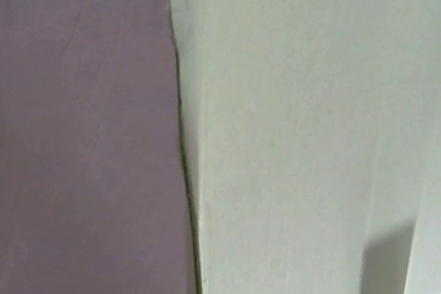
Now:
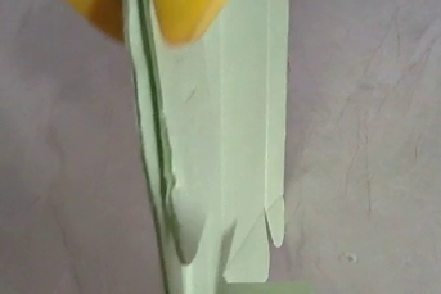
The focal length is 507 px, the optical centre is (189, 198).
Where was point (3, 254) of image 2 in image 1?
out of view
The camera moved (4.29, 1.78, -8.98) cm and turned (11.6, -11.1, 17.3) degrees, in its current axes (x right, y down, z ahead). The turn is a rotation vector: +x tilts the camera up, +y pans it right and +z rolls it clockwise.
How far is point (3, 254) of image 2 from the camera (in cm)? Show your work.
In image 1: out of view, so can't triangulate
Depth by eye ≈ 47.4 cm
